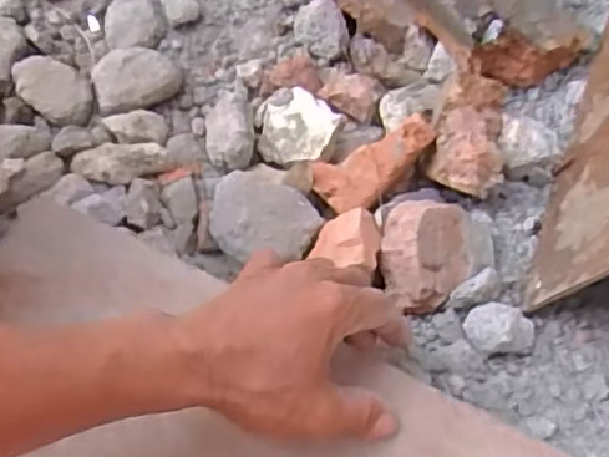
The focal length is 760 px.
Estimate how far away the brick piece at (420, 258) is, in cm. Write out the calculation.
Endpoints: (421, 200), (421, 315)
Real span ≈ 7.6 cm
Span in the image = 315 - 200 = 115 px
Distance from the camera = focal length · real span / span in the image = 760 · 7.6 / 115 = 50.2 cm
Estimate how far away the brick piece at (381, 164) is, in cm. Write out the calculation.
Endpoints: (313, 193), (435, 132)
Real span ≈ 9.7 cm
Span in the image = √((435 - 313)² + (193 - 132)²) = 136 px
Distance from the camera = focal length · real span / span in the image = 760 · 9.7 / 136 = 54.2 cm
